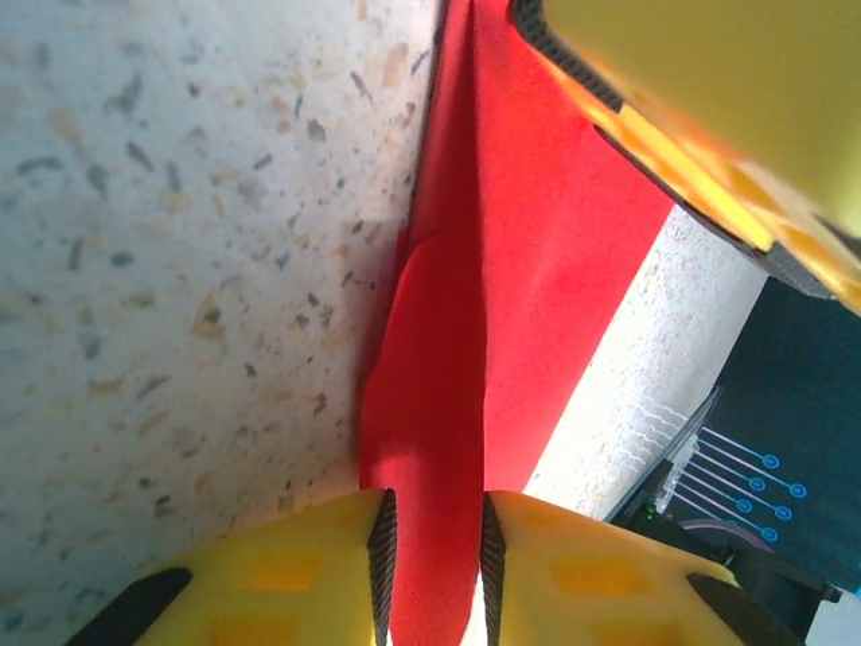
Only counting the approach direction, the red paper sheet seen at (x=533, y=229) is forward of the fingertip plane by 32 millimeters.
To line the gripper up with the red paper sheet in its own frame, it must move 42 millimeters up.
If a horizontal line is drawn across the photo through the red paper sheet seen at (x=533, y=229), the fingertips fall below it.
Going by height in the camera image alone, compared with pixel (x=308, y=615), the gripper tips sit higher.
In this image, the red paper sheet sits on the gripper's right.
